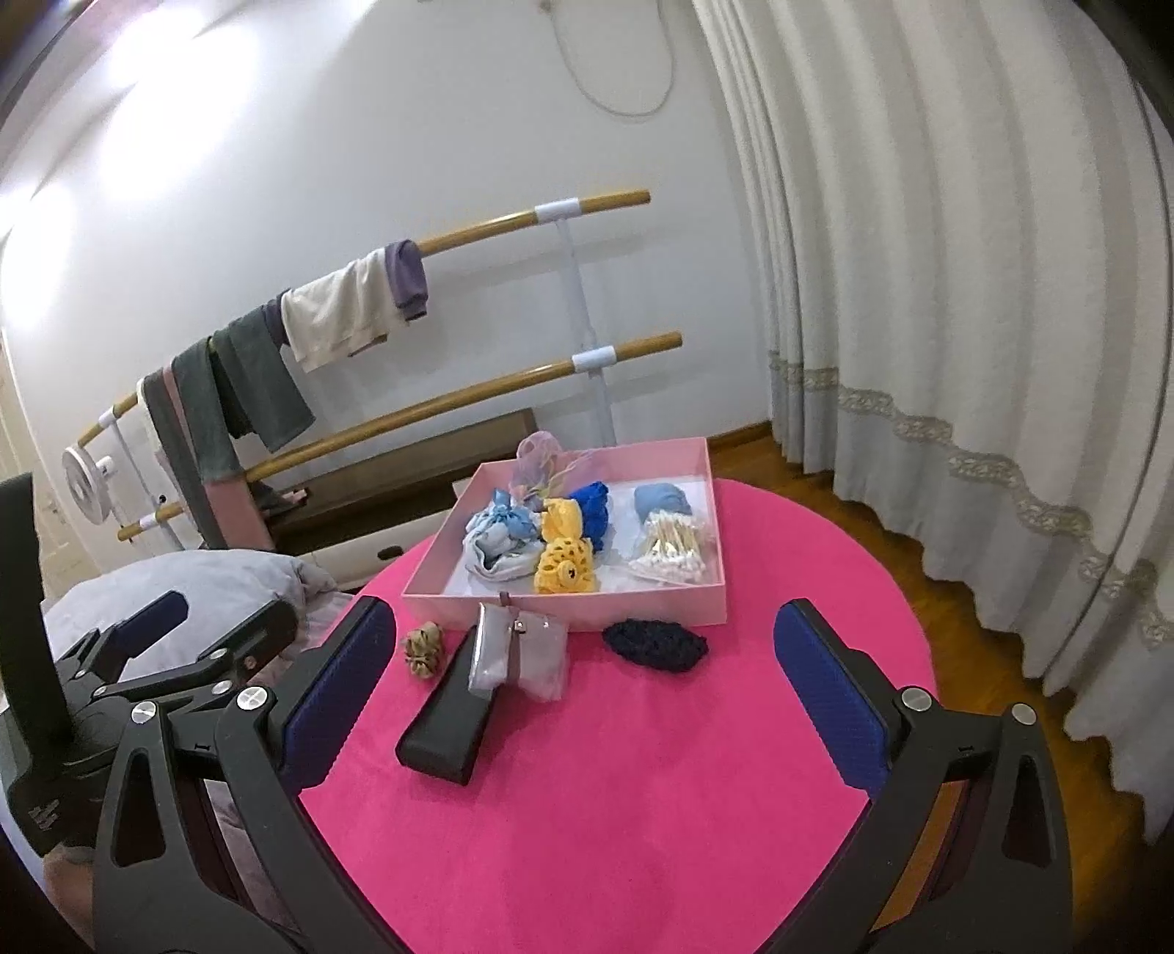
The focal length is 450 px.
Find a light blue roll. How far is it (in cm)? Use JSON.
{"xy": [661, 500], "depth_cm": 45.0}
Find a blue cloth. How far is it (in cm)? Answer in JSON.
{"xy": [595, 507], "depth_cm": 44.4}
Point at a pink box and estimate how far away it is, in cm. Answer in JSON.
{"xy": [566, 613], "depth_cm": 35.9}
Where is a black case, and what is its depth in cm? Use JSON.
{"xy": [448, 716], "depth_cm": 28.5}
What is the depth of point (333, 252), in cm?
128.5
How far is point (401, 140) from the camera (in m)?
1.16
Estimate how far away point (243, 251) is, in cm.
116.6
